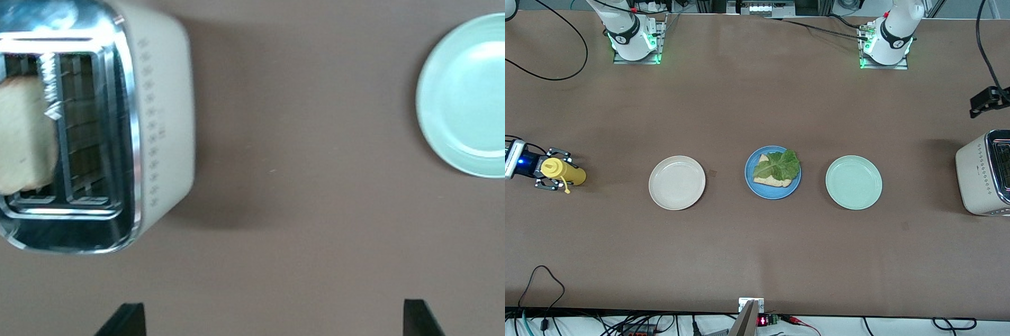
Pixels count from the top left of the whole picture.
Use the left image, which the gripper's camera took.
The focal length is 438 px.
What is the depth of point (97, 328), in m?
0.644
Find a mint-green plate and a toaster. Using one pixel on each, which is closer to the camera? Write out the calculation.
Mint-green plate: pixel (501, 93), depth ≈ 54.0 cm
Toaster: pixel (161, 130), depth ≈ 44.7 cm
Comparison: 44.7 < 54.0
Answer: toaster
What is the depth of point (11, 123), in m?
0.378
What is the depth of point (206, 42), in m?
0.553
